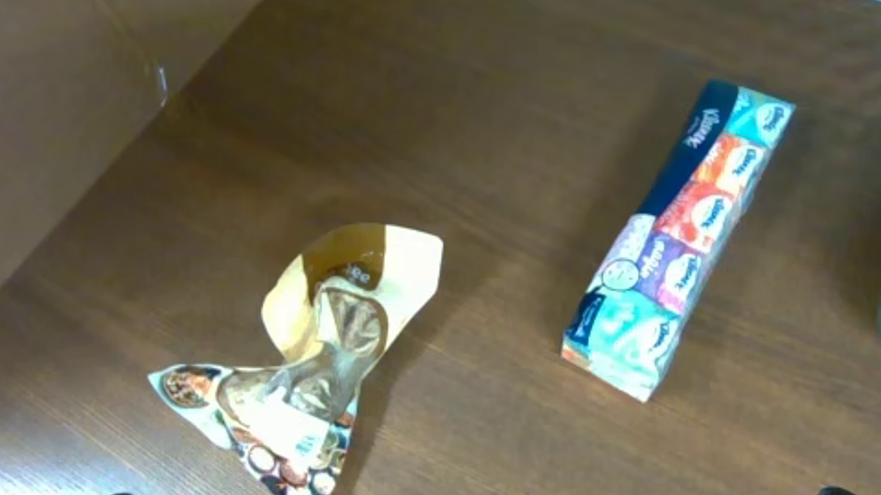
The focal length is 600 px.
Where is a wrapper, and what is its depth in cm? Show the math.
Location: (354, 287)
Edge pixels: (228, 449), (415, 231)
Span in the image = sqrt((415 - 228)^2 + (449 - 231)^2) = 287 px
True span: about 20.0 cm
Depth = focal length * true span / span in the image = 600 * 20.0 / 287 = 41.8 cm
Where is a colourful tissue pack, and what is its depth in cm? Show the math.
Location: (620, 341)
Edge pixels: (637, 213), (718, 253)
Span in the image = sqrt((718 - 637)^2 + (253 - 213)^2) = 90 px
True span: about 6.5 cm
Depth = focal length * true span / span in the image = 600 * 6.5 / 90 = 43.3 cm
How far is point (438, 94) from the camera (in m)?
0.566
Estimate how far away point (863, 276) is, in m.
0.474
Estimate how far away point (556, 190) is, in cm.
51.8
